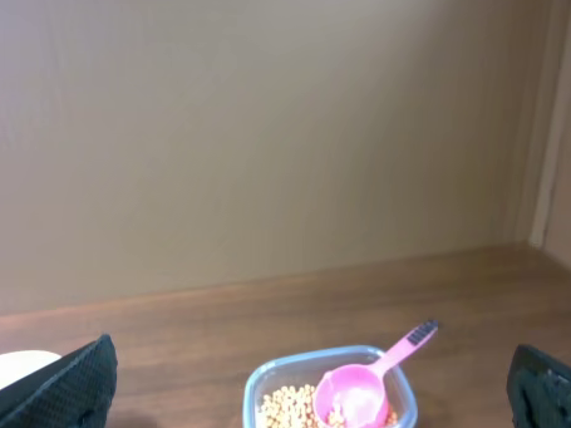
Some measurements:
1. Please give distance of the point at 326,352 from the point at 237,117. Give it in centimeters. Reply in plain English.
The point at 237,117 lies at a distance from the point at 326,352 of about 36.8 cm.
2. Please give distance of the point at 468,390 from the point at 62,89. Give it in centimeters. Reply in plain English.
The point at 62,89 lies at a distance from the point at 468,390 of about 65.8 cm.
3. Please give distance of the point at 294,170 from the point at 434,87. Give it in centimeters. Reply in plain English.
The point at 434,87 lies at a distance from the point at 294,170 of about 26.4 cm.
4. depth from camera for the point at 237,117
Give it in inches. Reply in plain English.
The point at 237,117 sits 24.6 in from the camera.
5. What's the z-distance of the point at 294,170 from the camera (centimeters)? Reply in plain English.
The estimated depth of the point at 294,170 from the camera is 66.5 cm.
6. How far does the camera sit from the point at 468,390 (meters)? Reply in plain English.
The point at 468,390 has a depth from the camera of 0.459 m.
